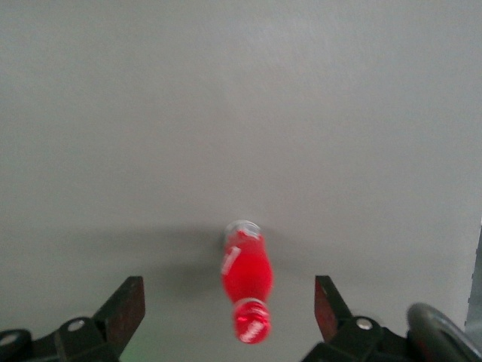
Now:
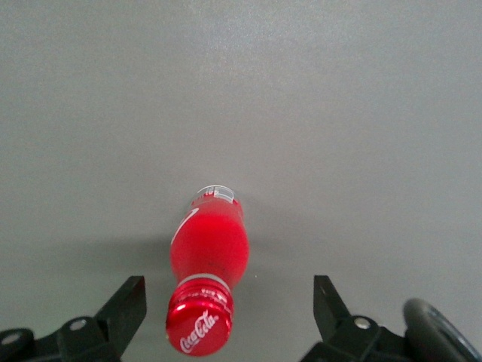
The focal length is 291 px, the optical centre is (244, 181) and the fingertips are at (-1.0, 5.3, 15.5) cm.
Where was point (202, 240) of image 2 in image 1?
[244, 274]
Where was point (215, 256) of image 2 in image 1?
[253, 285]
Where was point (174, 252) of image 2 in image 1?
[228, 281]
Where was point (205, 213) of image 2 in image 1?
[245, 254]
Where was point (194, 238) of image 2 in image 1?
[239, 273]
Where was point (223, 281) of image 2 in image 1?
[262, 301]
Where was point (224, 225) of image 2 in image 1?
[256, 263]
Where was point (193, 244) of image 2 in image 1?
[238, 277]
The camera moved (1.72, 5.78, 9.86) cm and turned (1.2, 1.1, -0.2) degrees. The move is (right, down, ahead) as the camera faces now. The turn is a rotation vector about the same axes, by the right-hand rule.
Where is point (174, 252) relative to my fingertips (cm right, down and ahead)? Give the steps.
Match in image 1: (228, 281)
Lens distortion: small
Without the rotation = (228, 281) rotated by (-1.2, -1.1, 0.2) degrees = (222, 288)
Shift in x = 222 − 174 = 48 px
Pixels from centre = 222 − 244 = -22 px
Depth = (focal length × move right − pixels from centre × move ahead) ÷ shift = (291 × 1.72 − (-22) × 9.86) ÷ 48 = (500.52 − (-216.92)) ÷ 48 = 717.44 ÷ 48 = 14.9 cm
Right of the camera = (x − centre x) × depth ÷ focal length = (174 − 244) × 14.9 ÷ 291 = -3.6 cm
Down from the camera = (y − centre y) × depth ÷ focal length = (252 − 181) × 14.9 ÷ 291 = 3.6 cm
From the fingertips = (right, down, depth) − fingertips = (-3.6, 3.6, 14.9) − (-1.0, 5.3, 15.5) = (-2.6, -1.7, -0.6) cm
Between the fingers? maybe
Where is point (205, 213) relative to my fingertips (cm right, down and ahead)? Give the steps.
Match in image 1: (245, 254)
Lens distortion: small
Without the rotation = (245, 254) rotated by (-1.2, -1.1, 0.2) degrees = (239, 261)
Shift in y = 261 − 213 = 48 px
Pixels from centre = 261 − 181 = 80 px
Depth = (focal length × move down − pixels from centre × move ahead) ÷ shift = (291 × 5.78 − 80 × 9.86) ÷ 48 = (1681.98 − 788.8) ÷ 48 = 893.18 ÷ 48 = 18.6 cm
Right of the camera = (x − centre x) × depth ÷ focal length = (205 − 244) × 18.6 ÷ 291 = -2.5 cm
Down from the camera = (y − centre y) × depth ÷ focal length = (213 − 181) × 18.6 ÷ 291 = 2.0 cm
From the fingertips = (right, down, depth) − fingertips = (-2.5, 2.0, 18.6) − (-1.0, 5.3, 15.5) = (-1.5, -3.3, 3.1) cm
Between the fingers? no
